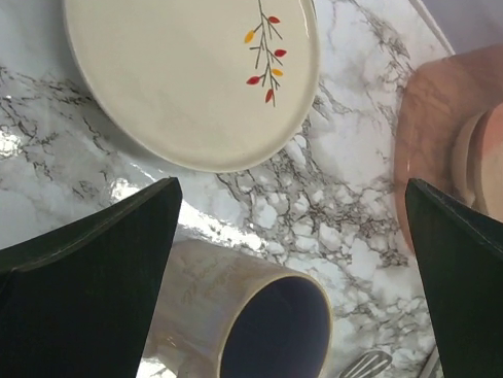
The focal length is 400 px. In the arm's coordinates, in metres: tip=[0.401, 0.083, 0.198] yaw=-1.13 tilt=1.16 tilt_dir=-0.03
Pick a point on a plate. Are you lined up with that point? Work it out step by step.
Plate: at (190, 16)
Going straight down, the gripper lands at: (113, 181)
Offset right in the picture ≈ 0.034 m
Offset up in the picture ≈ 0.115 m
Picture right, in the arm's axes = (cos(yaw), sin(yaw)) = (cos(-1.13), sin(-1.13)) = (0.427, -0.904)
Picture up, in the arm's axes = (-sin(yaw), cos(yaw)) = (0.904, 0.427)
Move = offset right × picture right + offset up × picture up = 0.034 × (0.427, -0.904) + 0.115 × (0.904, 0.427) = (0.118, 0.018) m
New position = tip + move = (0.401, 0.083) + (0.118, 0.018) = (0.519, 0.101) m
Length of the move = √(0.118² + 0.018²) = 0.119 m
Lined up (within 0.02 m)? 0.119 ≥ 0.02, so no
